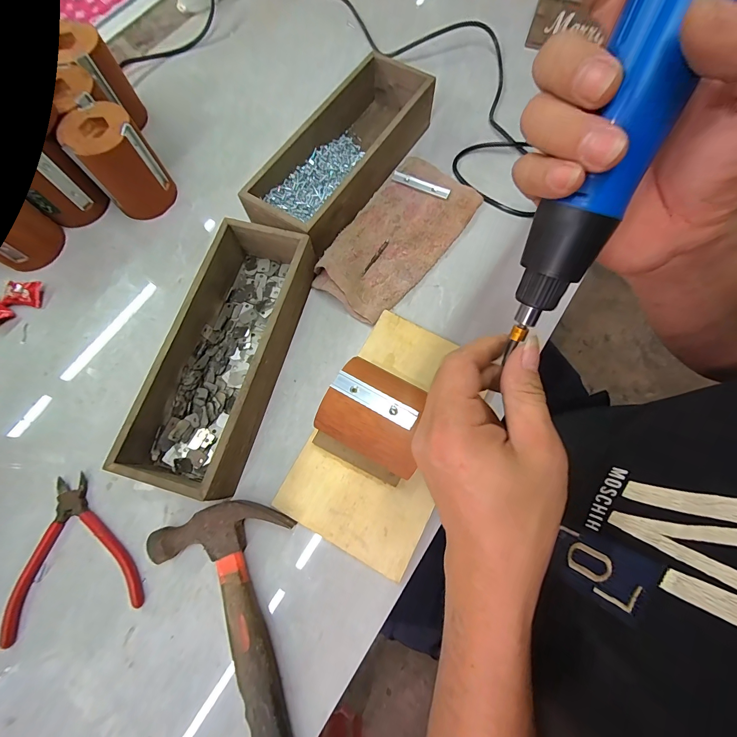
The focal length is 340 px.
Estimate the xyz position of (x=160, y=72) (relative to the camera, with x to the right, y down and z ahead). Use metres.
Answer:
(-0.327, -0.465, 0.541)

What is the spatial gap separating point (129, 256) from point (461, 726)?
1.837ft

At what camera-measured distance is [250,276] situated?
42.2cm

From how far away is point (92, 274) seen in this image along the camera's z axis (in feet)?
1.46

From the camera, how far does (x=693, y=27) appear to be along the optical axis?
0.12 meters

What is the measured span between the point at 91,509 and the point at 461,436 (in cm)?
38.8

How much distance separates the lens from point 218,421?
0.35 metres

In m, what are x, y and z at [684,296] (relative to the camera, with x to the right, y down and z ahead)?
(0.196, -0.045, 0.214)

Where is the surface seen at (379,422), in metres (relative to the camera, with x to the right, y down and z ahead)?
(0.009, 0.045, 0.289)

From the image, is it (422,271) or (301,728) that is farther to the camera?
(422,271)

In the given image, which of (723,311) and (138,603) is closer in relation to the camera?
(723,311)

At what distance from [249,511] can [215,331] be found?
0.666ft

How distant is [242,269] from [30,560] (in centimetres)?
36.1

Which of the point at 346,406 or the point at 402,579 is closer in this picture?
the point at 346,406

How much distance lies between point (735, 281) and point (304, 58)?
2.204 feet

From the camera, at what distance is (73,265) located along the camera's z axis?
447 millimetres

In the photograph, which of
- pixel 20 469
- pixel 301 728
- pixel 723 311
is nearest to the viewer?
pixel 723 311

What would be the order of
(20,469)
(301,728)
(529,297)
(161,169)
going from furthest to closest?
(161,169), (20,469), (301,728), (529,297)

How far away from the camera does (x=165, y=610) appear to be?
0.33 metres

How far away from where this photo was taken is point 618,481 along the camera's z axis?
214mm

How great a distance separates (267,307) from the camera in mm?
410

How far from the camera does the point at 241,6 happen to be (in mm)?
583

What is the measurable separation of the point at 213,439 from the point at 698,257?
0.40m
